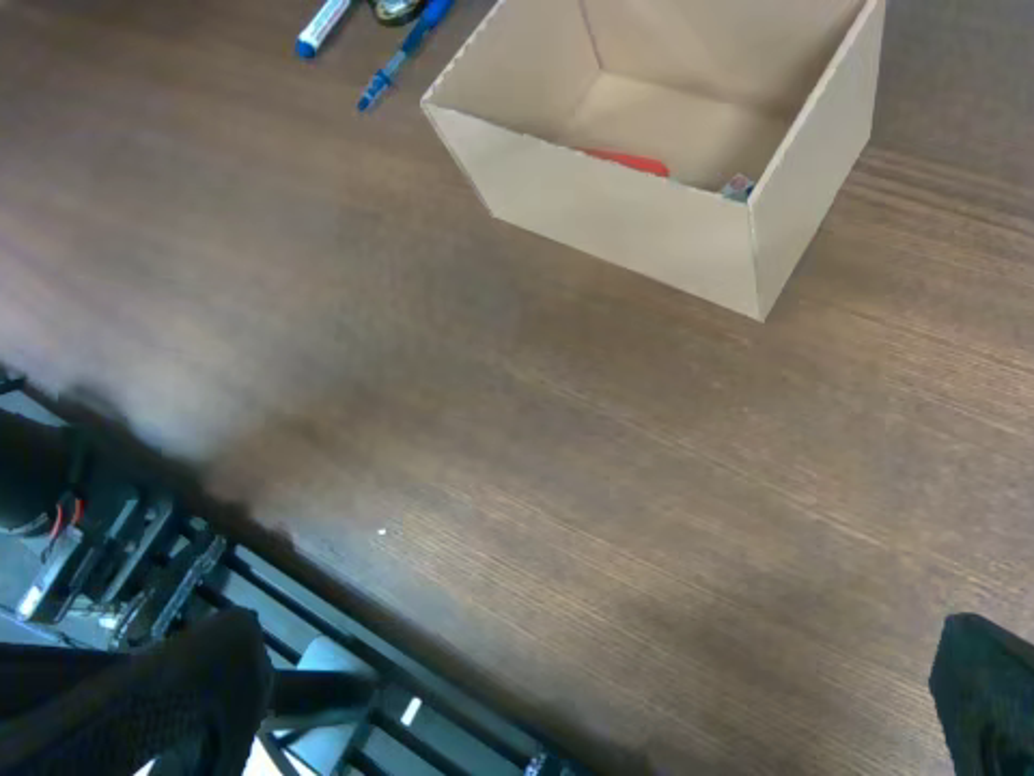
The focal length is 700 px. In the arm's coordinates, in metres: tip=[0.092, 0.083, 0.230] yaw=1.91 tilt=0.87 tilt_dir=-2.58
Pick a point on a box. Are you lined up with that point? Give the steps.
Box: pixel (722, 87)
Going straight down, the gripper lands at: (740, 676)
Offset right in the image ≈ 0.014 m (measured in the arm's xy plane; from this camera angle, the point appears left of the landing spot)
Offset up in the image ≈ 0.338 m
Image right, in the arm's axes = (cos(yaw), sin(yaw)) = (cos(1.91), sin(1.91)) = (-0.333, 0.943)
Image up, in the arm's axes = (-sin(yaw), cos(yaw)) = (-0.943, -0.333)
Move = offset right × image right + offset up × image up = 0.014 × (-0.333, 0.943) + 0.338 × (-0.943, -0.333) = (-0.323, -0.099) m
Goal = tip + move = (0.092, 0.083) + (-0.323, -0.099) = (-0.231, -0.016) m
Length of the move = √((-0.323)² + (-0.099)²) = 0.338 m
Lined up (within 0.02 m)? 0.338 ≥ 0.02, so no
